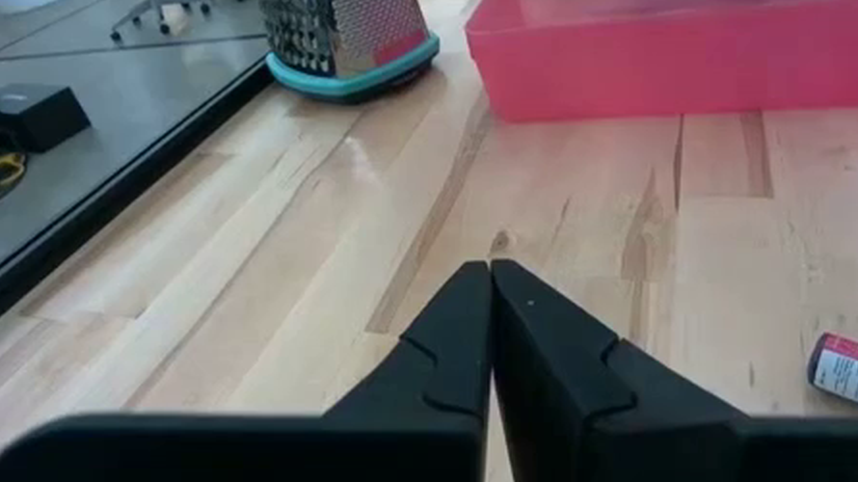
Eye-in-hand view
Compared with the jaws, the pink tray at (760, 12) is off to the right.
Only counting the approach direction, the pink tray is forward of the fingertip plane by 24.1 cm.
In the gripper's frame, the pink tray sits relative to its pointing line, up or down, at 2.3 cm up.
